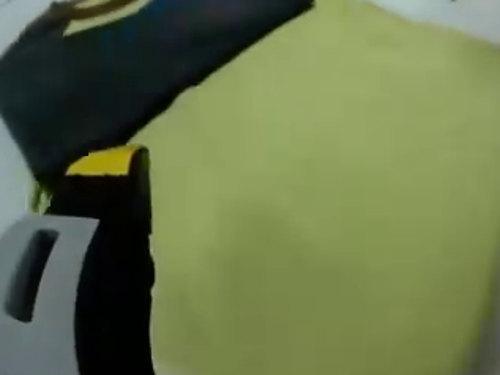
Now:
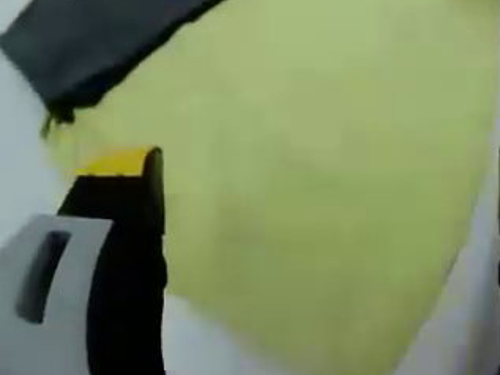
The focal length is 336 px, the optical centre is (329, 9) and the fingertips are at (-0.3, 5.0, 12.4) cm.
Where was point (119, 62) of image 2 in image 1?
[113, 131]
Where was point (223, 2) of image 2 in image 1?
[228, 62]
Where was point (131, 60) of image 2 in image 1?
[127, 129]
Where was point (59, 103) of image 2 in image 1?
[48, 174]
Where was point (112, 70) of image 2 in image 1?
[106, 140]
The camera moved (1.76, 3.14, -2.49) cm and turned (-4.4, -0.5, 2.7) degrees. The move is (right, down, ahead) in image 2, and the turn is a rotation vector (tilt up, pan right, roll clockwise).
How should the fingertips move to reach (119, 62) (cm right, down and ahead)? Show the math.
Match in image 1: (113, 131)
Lens distortion: too large to triangulate
Depth by eye ≈ 19.9 cm
Right of the camera ≈ -14.7 cm
Down from the camera ≈ 3.7 cm
Offset = (right, down, depth) - fingertips = (-14.7, 3.7, 19.9) - (-0.3, 5.0, 12.4) = (-14.4, -1.3, 7.5) cm
If I closed now, would that point be between the fingertips? no
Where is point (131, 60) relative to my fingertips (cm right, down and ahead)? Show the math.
Match in image 1: (127, 129)
Lens distortion: too large to triangulate
Depth by eye ≈ 20.7 cm
Right of the camera ≈ -14.1 cm
Down from the camera ≈ 3.6 cm
Offset = (right, down, depth) - fingertips = (-14.1, 3.6, 20.7) - (-0.3, 5.0, 12.4) = (-13.8, -1.4, 8.3) cm
If I closed now, would that point be between the fingertips? no
